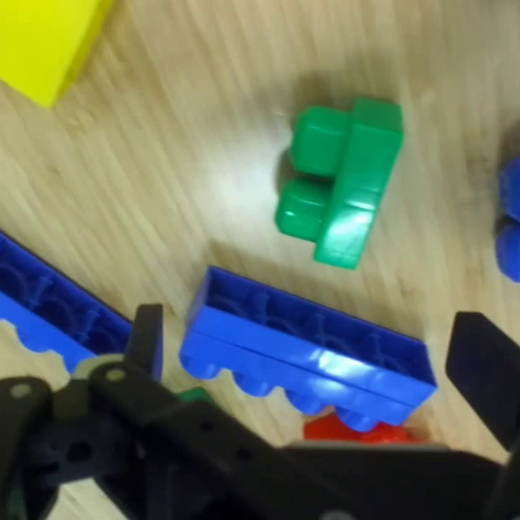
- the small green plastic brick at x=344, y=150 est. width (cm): 4
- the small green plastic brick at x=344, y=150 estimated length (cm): 6
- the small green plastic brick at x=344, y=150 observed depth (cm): 20
